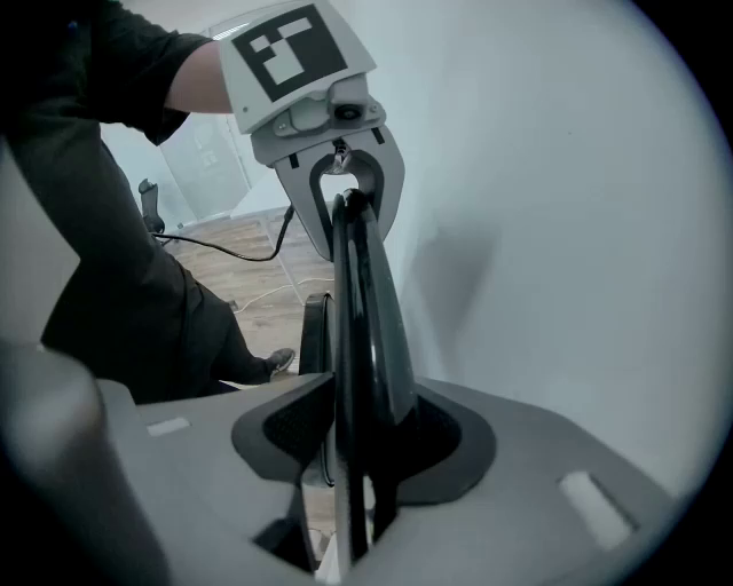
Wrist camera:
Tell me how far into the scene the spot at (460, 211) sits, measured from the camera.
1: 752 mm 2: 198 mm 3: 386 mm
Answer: 2
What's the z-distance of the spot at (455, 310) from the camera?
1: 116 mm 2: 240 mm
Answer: 2
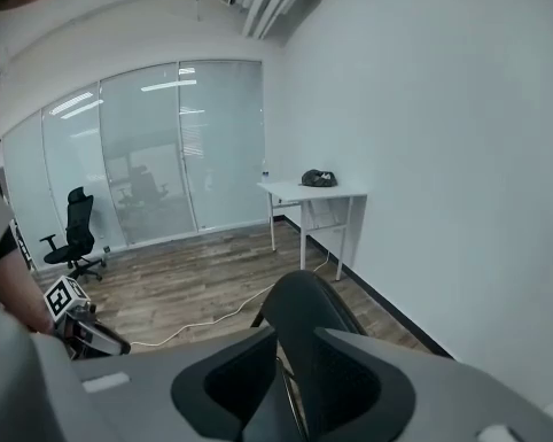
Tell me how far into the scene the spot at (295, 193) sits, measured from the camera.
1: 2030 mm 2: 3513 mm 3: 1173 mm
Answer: 3
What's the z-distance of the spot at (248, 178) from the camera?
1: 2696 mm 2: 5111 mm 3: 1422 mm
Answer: 1
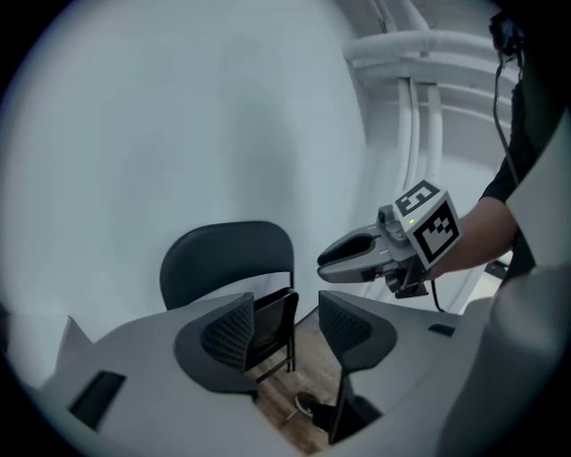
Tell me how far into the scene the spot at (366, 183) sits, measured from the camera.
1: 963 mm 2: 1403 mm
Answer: 1
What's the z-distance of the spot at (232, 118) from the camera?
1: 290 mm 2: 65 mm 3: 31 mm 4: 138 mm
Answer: 1
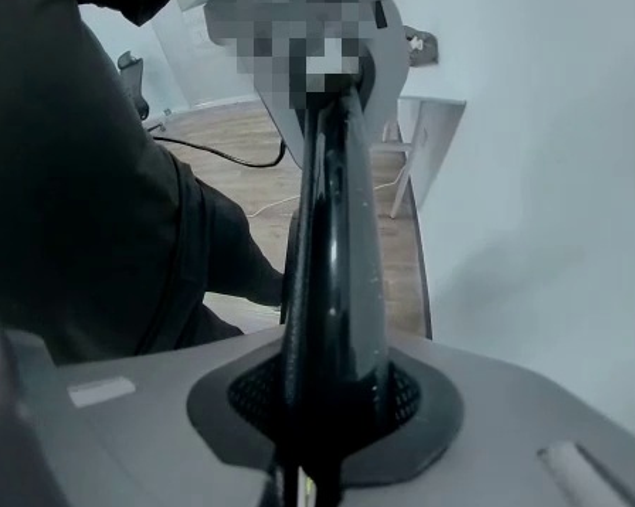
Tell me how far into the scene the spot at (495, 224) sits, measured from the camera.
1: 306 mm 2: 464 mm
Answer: 2
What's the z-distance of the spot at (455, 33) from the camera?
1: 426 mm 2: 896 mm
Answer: 1
